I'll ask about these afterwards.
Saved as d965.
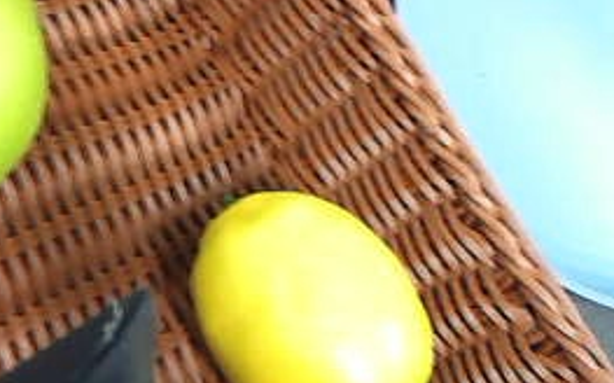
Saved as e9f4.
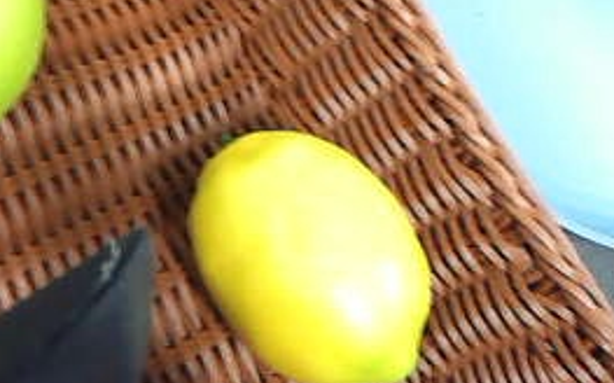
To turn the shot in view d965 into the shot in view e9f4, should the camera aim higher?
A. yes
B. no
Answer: B. no
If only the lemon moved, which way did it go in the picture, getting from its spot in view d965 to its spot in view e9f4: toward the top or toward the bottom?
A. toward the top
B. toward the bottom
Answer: A. toward the top
